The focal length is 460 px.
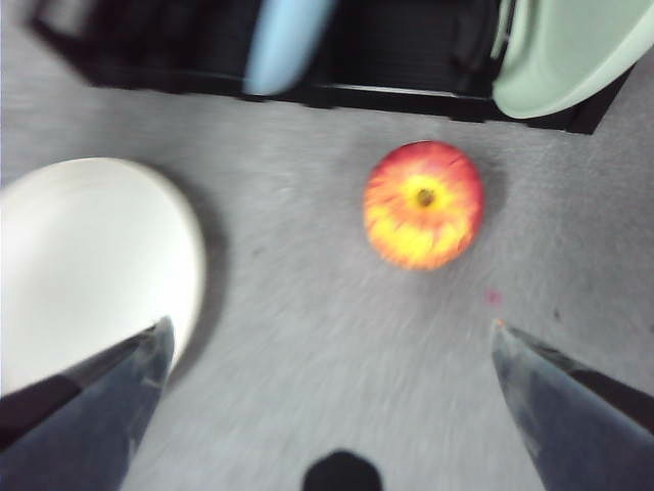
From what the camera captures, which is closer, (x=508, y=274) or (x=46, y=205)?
(x=508, y=274)

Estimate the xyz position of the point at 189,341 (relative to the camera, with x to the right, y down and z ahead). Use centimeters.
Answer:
(-9.9, 6.6, 31.5)

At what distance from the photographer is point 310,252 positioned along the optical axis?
0.317 m

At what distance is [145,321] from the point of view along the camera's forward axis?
323 mm

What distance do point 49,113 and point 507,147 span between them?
0.371m

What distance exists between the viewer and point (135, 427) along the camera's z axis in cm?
10.9

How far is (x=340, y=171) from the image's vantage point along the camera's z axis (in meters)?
0.330

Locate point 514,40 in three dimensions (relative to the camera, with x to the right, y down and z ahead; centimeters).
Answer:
(11.2, -12.7, 28.9)

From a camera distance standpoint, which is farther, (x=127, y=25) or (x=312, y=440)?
(x=127, y=25)

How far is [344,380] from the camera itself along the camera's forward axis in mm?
289

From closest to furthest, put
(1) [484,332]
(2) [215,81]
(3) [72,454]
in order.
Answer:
(3) [72,454] → (1) [484,332] → (2) [215,81]

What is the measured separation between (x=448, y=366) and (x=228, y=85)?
256 mm

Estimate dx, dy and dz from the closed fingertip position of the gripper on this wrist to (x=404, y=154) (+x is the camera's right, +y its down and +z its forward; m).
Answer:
(0.038, -0.075, 0.121)

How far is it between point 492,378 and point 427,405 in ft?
0.135

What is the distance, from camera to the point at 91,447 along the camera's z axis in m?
0.093

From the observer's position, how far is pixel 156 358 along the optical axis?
4.60 inches

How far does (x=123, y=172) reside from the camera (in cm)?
36.2

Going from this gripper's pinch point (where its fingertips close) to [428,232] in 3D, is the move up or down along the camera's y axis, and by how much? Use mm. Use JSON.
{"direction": "up", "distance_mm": 32}

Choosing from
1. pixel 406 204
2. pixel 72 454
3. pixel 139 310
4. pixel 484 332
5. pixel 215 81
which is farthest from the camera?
pixel 215 81

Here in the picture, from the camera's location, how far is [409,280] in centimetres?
29.9

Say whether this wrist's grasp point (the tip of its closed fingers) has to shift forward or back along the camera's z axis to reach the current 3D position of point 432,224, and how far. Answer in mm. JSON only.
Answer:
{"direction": "forward", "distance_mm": 109}

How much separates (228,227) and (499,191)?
0.619ft

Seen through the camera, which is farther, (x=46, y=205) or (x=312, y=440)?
(x=46, y=205)

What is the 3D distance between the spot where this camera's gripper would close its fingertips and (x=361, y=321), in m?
0.167

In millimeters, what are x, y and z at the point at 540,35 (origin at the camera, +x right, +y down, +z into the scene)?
(122, -125, 276)

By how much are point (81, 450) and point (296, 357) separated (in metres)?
0.214

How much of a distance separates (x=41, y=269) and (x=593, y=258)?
38.6 cm
